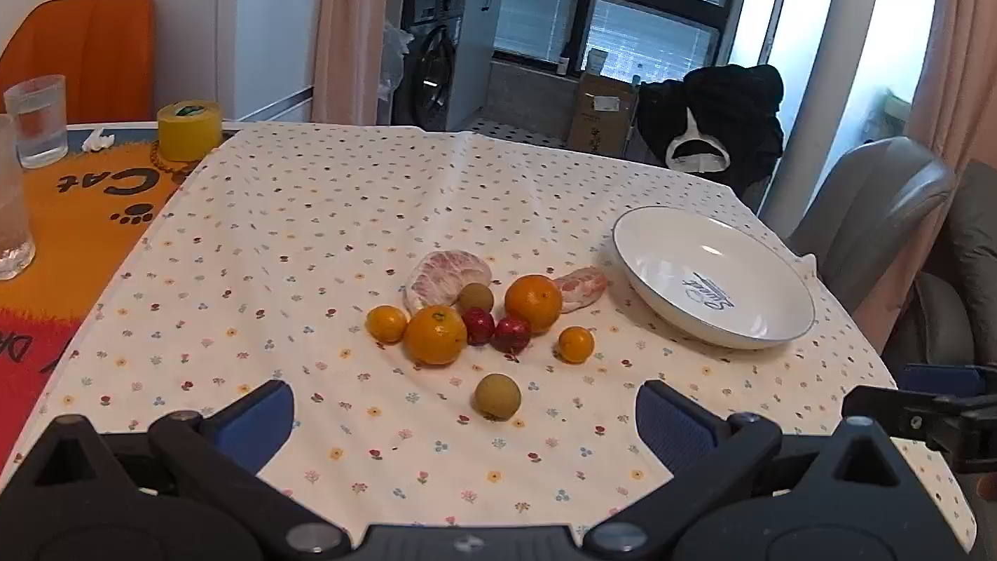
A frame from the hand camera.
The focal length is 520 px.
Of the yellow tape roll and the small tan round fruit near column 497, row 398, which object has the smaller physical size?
The small tan round fruit.
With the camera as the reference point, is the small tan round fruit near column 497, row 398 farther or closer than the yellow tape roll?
Closer.
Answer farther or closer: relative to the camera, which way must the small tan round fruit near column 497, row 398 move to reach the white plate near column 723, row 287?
Farther.
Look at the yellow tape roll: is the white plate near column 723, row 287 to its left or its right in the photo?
Right.
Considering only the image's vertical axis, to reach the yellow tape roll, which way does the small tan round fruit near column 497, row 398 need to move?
Up.
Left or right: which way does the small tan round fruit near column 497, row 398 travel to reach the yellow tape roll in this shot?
Left.
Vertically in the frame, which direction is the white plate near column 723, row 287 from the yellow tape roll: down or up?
Down.
